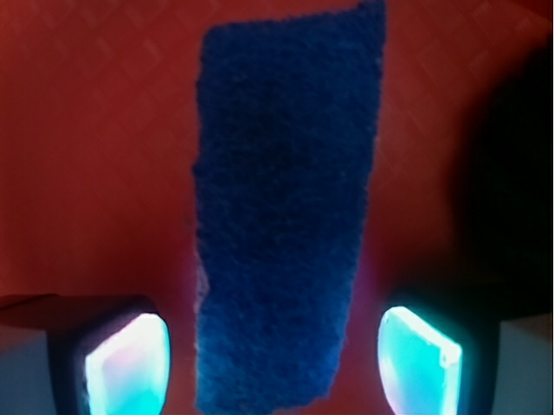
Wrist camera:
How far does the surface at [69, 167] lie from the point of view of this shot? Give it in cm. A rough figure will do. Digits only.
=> 9
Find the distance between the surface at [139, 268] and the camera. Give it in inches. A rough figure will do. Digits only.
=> 4
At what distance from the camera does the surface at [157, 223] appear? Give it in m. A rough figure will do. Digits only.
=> 0.09
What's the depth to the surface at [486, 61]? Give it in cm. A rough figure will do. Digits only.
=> 8
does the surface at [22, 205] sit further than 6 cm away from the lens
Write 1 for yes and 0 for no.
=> 1
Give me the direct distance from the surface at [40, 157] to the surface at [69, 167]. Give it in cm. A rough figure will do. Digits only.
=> 1
